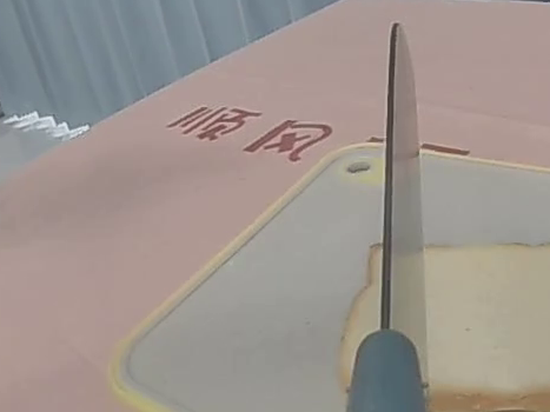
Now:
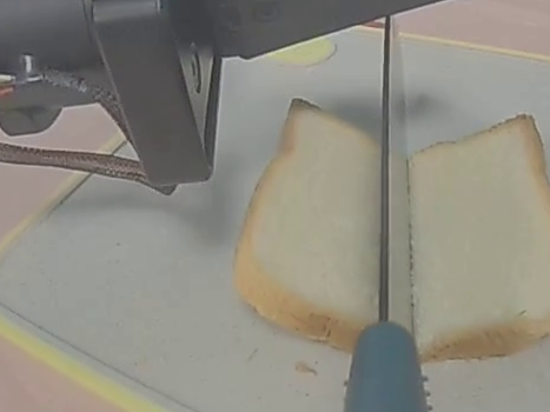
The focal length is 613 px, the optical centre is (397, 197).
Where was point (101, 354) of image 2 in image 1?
out of view
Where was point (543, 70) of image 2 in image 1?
out of view
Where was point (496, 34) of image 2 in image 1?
out of view
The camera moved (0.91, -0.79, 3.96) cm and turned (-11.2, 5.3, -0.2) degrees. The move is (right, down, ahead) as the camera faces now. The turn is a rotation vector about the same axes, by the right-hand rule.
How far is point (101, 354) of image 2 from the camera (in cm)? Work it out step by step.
Match in image 1: out of view, so can't triangulate
Depth by eye ≈ 16.4 cm
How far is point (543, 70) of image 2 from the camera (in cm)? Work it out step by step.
Match in image 1: out of view, so can't triangulate
Depth by eye ≈ 25.1 cm
